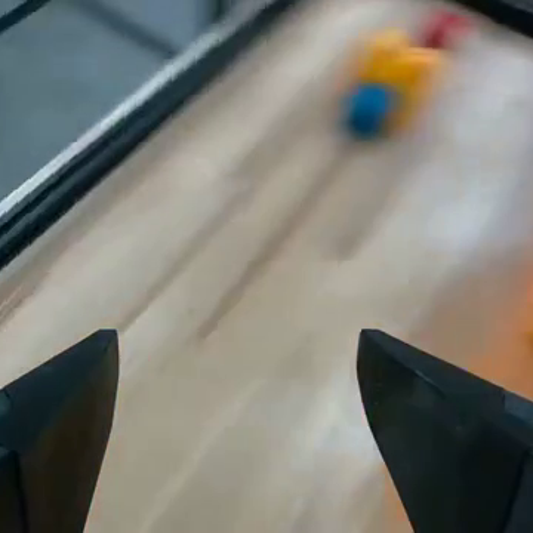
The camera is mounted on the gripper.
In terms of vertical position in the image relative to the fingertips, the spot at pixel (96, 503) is further down.
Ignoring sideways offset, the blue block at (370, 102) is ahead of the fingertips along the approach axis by 29.6 centimeters.
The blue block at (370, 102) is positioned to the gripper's right.
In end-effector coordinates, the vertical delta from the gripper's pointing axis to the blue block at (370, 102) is 5.1 centimeters up.
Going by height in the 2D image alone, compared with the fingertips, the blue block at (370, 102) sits higher.
